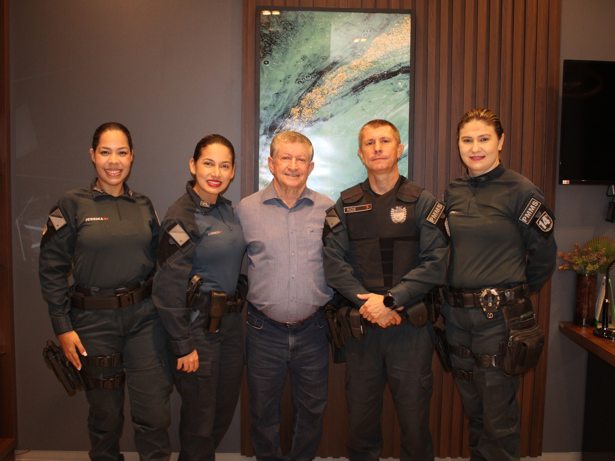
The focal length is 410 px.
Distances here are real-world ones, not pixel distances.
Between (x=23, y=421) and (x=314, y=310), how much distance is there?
231 cm

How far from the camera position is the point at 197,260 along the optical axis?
222 centimetres

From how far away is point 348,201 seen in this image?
239cm

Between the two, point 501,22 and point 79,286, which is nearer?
point 79,286

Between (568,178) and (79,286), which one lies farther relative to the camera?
(568,178)

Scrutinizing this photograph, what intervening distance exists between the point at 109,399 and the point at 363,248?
1600mm

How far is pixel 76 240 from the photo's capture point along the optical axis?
217 cm

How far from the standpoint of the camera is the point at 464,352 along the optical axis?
227cm

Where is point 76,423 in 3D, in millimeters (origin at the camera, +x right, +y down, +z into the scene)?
(-1650, 1384, 2954)

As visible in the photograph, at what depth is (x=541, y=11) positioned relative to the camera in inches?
110

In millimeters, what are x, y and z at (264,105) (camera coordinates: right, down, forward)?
(-296, -851, 2812)

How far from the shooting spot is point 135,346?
220 centimetres

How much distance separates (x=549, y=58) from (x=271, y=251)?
2316 millimetres

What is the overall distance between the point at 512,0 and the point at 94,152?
2.87 metres

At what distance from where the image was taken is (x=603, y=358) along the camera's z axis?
2.49m

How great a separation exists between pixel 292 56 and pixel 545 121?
180 cm

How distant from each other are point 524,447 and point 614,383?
2.56 ft

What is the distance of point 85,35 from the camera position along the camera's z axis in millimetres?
2807

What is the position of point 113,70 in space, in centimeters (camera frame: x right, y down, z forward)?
(-133, -110, 282)

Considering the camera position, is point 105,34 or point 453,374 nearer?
point 453,374

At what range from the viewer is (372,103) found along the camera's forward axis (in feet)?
9.23
